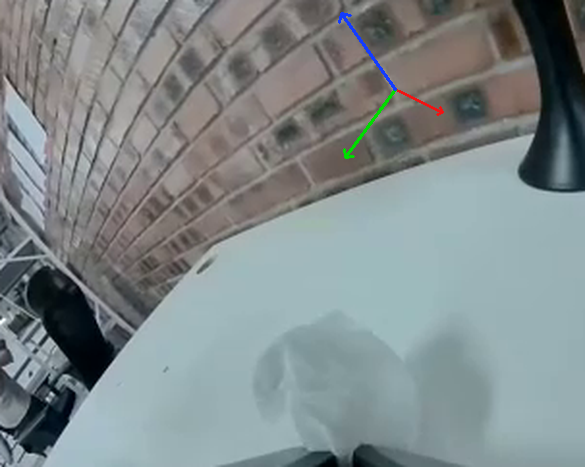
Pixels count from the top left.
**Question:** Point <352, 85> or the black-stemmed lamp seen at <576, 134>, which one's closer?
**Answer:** black-stemmed lamp seen at <576, 134>

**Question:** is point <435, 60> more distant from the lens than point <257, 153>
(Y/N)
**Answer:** N

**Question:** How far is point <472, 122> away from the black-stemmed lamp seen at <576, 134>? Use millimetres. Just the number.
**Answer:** 158

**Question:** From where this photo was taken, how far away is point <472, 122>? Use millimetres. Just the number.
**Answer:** 298

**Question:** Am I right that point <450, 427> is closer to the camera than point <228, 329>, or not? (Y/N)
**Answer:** Y

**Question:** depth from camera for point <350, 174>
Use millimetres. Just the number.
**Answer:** 431

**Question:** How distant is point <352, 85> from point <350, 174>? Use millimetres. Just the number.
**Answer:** 125

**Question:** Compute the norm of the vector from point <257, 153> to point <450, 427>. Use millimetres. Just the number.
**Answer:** 473

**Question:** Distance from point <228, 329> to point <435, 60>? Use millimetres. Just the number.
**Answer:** 363

